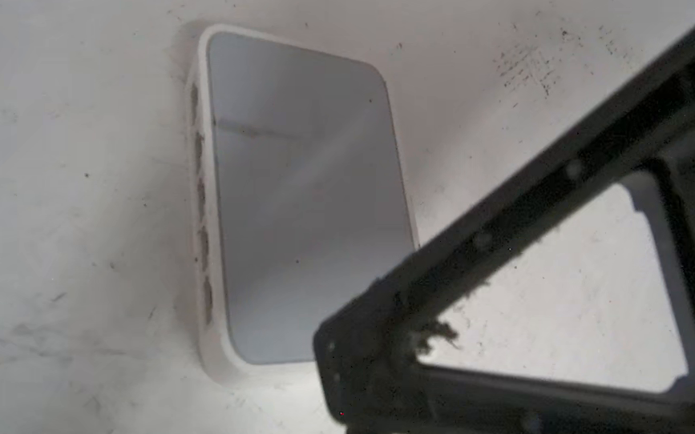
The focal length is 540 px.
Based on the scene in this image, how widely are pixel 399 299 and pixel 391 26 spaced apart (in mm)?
186

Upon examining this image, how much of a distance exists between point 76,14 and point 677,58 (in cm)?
17.3

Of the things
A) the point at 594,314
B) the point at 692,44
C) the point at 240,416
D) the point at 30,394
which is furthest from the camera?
the point at 594,314

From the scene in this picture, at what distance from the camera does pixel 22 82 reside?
0.533 feet

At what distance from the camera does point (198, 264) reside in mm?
164

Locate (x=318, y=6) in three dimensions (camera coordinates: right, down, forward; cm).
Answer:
(-1.2, -7.8, 23.1)

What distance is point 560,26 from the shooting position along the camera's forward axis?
0.313 metres

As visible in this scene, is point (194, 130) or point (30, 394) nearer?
point (30, 394)

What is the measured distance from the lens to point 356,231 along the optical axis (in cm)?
16.9

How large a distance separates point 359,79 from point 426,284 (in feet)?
0.409

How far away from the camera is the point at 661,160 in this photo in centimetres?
8.0

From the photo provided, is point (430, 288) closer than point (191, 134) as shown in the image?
Yes

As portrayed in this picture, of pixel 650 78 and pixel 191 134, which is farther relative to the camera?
pixel 191 134

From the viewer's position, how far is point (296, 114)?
6.93 inches

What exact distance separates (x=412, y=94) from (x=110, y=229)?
0.135 metres

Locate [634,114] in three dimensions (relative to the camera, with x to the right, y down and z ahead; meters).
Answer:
(0.037, -0.012, 0.071)

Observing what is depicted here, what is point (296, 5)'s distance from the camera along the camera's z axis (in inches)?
8.86

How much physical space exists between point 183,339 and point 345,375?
84 mm

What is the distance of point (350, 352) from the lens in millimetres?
86

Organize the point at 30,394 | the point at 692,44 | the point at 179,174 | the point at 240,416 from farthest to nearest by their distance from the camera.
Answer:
1. the point at 179,174
2. the point at 240,416
3. the point at 30,394
4. the point at 692,44

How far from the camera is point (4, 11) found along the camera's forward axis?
16.8 centimetres

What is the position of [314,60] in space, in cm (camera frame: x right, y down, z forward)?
(-1.1, -4.8, 18.8)
